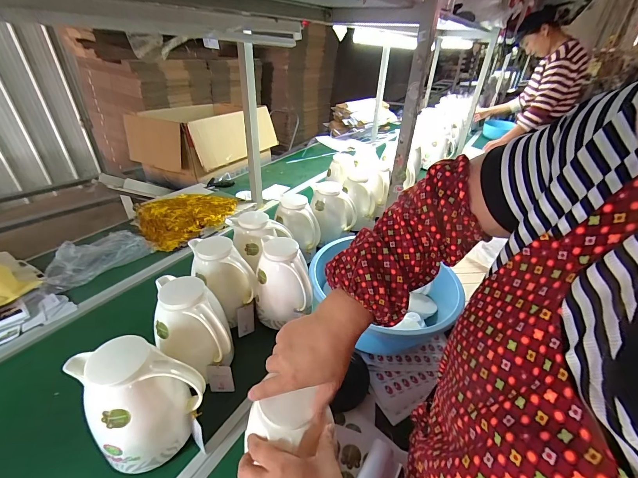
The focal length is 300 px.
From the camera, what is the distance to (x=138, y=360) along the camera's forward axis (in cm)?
44.9

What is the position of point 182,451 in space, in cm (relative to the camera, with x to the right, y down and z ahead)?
(-24.0, 37.6, 52.8)

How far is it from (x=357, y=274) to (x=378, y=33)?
1266 mm

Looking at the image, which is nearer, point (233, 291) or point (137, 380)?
point (137, 380)

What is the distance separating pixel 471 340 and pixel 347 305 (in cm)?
13.4

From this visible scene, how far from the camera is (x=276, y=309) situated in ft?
2.342

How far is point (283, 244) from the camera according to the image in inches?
29.21

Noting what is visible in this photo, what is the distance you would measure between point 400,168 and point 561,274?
665 mm

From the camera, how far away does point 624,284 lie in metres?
0.190

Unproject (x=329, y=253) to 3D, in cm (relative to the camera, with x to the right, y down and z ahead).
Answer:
(3.0, 3.9, 81.7)

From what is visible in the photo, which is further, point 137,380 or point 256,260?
point 256,260

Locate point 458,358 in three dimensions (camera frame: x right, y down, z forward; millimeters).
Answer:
(138, 118, 296)

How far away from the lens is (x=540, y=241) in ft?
0.840

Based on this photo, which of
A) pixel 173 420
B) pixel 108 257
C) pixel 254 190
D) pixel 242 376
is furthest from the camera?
pixel 254 190

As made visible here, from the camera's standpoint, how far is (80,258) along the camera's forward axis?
2.895 feet

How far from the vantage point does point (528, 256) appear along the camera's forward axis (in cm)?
26.7

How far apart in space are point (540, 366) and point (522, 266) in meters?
0.089

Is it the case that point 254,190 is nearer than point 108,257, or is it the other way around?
point 108,257

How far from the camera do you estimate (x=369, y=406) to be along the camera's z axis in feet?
1.956

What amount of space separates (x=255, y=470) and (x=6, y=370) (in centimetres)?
70.1

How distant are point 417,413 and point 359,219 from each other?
792mm

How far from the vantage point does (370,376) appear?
0.645 metres

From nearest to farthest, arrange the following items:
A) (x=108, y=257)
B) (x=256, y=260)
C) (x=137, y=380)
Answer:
1. (x=137, y=380)
2. (x=256, y=260)
3. (x=108, y=257)
